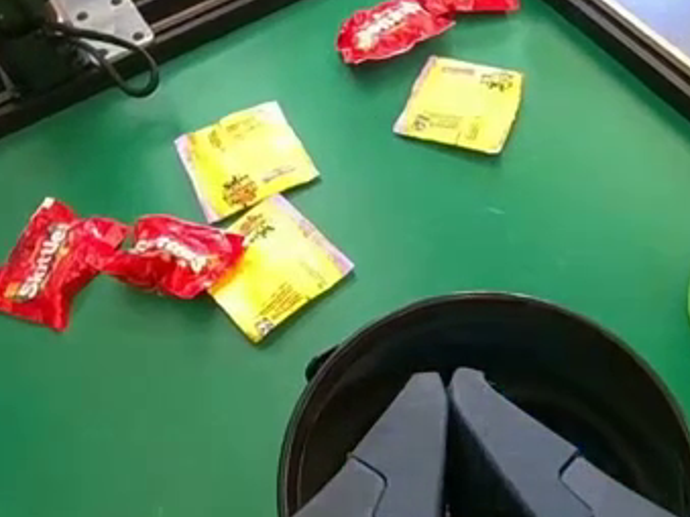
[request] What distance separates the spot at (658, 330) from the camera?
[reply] 14.3 in
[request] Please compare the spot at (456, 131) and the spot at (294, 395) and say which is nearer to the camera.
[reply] the spot at (294, 395)
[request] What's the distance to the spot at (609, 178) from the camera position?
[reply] 16.7 in
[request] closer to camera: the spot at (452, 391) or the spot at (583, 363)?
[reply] the spot at (452, 391)
